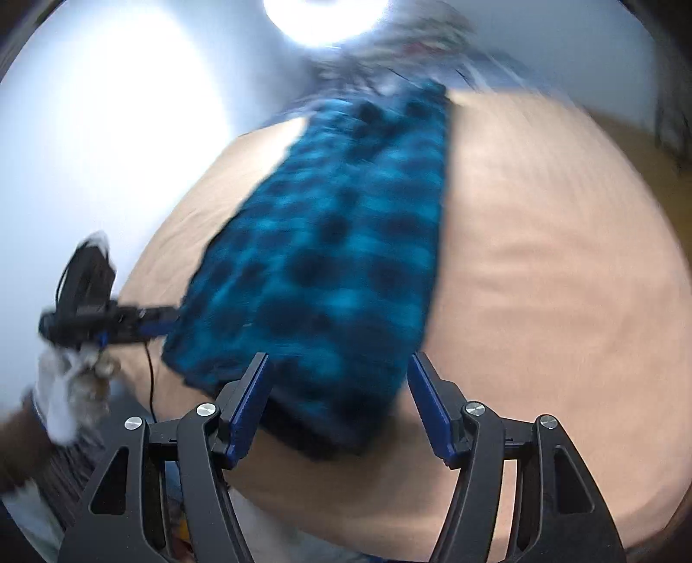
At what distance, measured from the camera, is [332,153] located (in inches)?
13.55

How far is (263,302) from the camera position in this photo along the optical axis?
0.21 meters

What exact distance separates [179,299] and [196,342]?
0.12 meters

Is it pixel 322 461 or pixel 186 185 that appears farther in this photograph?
pixel 186 185

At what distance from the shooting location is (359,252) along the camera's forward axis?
0.711ft

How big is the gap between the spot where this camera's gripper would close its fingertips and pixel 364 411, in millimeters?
48

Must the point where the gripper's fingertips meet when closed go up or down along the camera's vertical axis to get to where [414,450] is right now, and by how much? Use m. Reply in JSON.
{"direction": "down", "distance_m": 0.070}

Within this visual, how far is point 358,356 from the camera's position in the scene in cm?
16.8

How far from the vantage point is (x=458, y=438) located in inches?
2.46

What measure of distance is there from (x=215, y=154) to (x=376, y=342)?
764 mm

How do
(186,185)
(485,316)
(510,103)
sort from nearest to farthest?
(485,316) → (510,103) → (186,185)

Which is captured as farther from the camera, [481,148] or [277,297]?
[481,148]

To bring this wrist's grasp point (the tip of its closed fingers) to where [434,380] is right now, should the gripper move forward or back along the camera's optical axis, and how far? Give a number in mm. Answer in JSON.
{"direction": "back", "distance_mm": 41}

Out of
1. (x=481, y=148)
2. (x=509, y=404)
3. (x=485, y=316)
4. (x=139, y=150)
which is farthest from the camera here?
(x=139, y=150)

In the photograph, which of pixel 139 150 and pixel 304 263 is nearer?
pixel 304 263

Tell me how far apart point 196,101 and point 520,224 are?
32.75 inches

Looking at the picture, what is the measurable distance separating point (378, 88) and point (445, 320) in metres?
0.77

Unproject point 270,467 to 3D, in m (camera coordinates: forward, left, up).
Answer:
(0.166, 0.053, -0.139)

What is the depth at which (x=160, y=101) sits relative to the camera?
17.59 inches

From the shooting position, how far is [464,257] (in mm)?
218

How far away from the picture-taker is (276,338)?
0.629ft

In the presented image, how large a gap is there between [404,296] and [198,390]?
0.715ft

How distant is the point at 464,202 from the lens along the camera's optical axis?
0.831 ft

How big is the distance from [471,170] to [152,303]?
50.6 cm

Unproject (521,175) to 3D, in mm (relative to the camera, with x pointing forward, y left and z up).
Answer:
(247, -223, 137)

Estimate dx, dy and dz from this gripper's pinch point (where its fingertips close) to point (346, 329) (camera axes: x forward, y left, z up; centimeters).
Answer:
(5.0, -0.4, 0.8)

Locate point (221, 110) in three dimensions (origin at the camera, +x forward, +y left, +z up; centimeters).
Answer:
(63.0, 36.8, 55.3)
